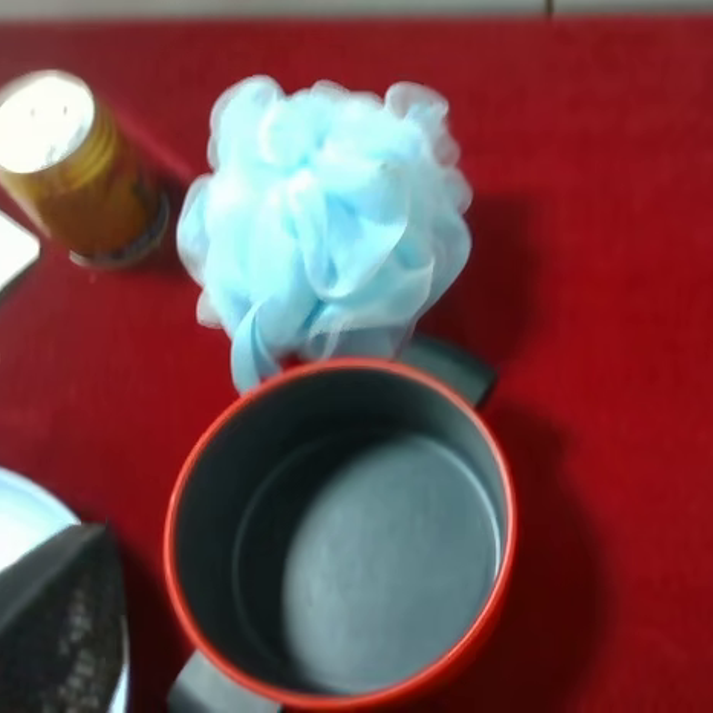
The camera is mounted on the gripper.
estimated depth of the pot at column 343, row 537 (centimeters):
44.1
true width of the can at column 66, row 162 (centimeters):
6.4
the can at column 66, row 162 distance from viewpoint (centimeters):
45.1
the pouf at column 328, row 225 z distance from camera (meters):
0.403
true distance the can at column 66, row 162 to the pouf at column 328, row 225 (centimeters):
14.5
